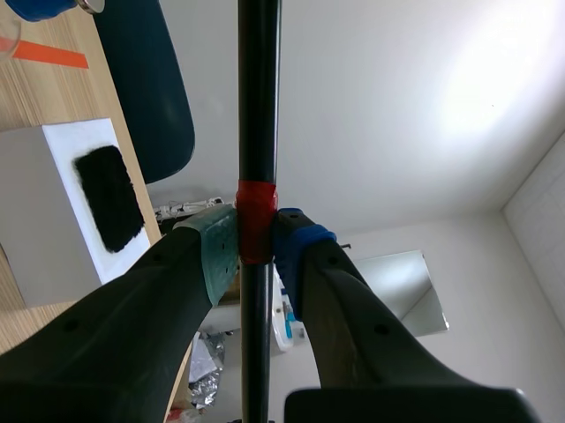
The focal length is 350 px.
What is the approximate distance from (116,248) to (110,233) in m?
0.017

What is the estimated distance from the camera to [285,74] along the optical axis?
143.8 centimetres

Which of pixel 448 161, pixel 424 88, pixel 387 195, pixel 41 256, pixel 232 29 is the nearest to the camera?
pixel 41 256

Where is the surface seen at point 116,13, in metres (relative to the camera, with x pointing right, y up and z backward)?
(-0.294, 0.337, -0.585)

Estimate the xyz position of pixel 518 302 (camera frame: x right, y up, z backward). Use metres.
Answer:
(1.655, -0.671, -2.447)

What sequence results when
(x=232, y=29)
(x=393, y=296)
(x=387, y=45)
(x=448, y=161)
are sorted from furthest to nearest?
(x=393, y=296) > (x=448, y=161) > (x=387, y=45) > (x=232, y=29)

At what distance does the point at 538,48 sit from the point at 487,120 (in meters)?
0.417

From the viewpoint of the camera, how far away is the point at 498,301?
2.463m

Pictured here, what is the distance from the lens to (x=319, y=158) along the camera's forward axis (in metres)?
1.909

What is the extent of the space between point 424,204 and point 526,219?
0.768m

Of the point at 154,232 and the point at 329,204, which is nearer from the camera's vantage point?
the point at 154,232

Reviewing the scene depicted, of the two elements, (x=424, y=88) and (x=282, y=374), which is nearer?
(x=424, y=88)

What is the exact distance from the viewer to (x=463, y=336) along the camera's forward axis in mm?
2381

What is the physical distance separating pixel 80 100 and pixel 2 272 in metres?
0.258

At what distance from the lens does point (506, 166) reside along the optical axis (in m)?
2.283

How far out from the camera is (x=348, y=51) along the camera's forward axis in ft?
4.602

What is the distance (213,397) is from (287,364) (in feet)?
1.845

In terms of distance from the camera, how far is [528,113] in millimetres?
1880

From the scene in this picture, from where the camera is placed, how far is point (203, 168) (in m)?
1.815

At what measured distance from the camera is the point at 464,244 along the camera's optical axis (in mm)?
2687

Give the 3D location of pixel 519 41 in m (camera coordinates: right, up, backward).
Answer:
(1.012, 0.735, -1.489)

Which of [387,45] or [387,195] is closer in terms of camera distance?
[387,45]

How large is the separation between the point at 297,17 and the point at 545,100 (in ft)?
4.789
